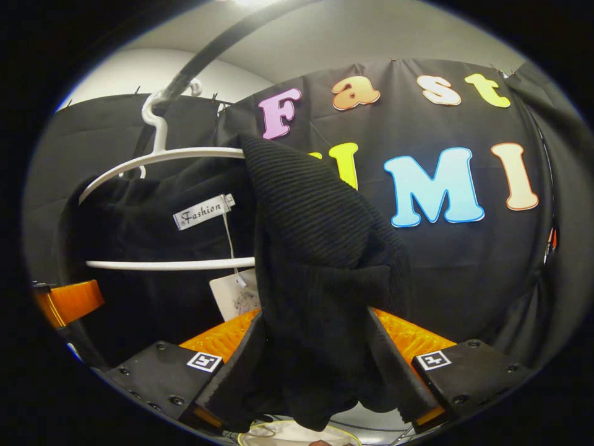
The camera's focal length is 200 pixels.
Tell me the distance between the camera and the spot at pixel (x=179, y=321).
roughly 14.5 cm
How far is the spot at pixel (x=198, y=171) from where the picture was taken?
roughly 15.7 cm
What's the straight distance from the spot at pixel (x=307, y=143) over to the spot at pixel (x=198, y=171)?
roughly 83.2 cm
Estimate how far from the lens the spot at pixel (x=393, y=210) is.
roughly 69.0 cm
